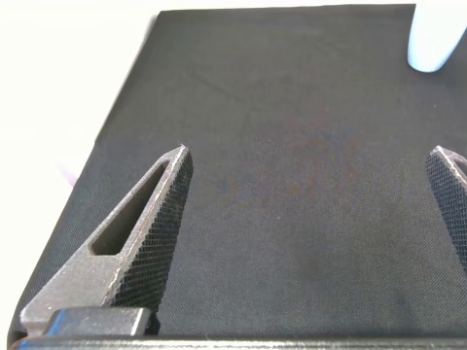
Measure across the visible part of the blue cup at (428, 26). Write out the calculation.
Real span ≈ 7.2 cm
Edge pixels: (412, 17), (459, 42)
Span in pixels = √((459 - 412)² + (42 - 17)²) = 53 px
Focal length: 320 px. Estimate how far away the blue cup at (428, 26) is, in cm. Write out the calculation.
Distance from the camera = focal length × real span / span in pixels = 320 × 7.2 / 53 = 43.5 cm
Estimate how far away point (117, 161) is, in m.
0.40
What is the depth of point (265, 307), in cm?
28.3
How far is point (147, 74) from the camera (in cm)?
52.6
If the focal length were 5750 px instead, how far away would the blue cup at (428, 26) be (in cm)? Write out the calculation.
Distance from the camera = focal length × real span / span in pixels = 5750 × 7.2 / 53 = 781.1 cm
